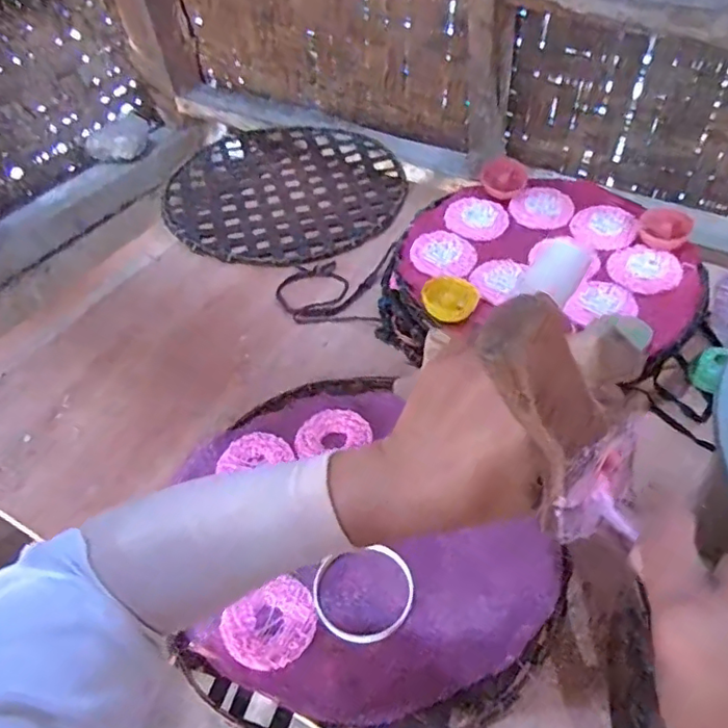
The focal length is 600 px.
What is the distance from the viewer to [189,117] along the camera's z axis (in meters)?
1.42

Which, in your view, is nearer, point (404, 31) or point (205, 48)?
point (404, 31)

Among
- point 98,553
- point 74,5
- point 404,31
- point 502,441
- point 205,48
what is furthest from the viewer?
point 205,48

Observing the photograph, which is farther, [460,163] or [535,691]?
[460,163]

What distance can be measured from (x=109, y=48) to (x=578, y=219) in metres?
1.04

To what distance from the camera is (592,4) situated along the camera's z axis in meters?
0.80

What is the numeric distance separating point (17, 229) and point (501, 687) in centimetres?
113.3

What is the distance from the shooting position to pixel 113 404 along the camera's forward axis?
714mm

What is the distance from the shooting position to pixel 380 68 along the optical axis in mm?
1146

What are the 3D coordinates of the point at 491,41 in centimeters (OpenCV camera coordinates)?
(17.9, -44.8, 87.6)

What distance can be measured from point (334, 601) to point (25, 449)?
1.294 ft

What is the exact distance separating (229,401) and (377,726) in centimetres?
40.2

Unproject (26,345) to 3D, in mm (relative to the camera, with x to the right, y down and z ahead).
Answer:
(-426, -20, 769)

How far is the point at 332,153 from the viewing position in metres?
1.09

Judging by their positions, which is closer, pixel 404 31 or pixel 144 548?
pixel 144 548

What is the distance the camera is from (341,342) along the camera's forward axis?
0.77 metres

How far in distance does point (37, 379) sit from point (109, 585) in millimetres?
514

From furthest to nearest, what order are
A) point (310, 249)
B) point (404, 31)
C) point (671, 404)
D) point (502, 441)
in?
point (404, 31)
point (310, 249)
point (671, 404)
point (502, 441)

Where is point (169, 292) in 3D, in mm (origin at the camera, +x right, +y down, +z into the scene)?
(-270, -95, 846)

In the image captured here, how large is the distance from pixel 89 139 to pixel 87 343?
0.71 metres

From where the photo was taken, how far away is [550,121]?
102.7 centimetres

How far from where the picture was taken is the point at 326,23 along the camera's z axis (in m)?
1.14

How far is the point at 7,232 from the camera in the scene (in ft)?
3.70
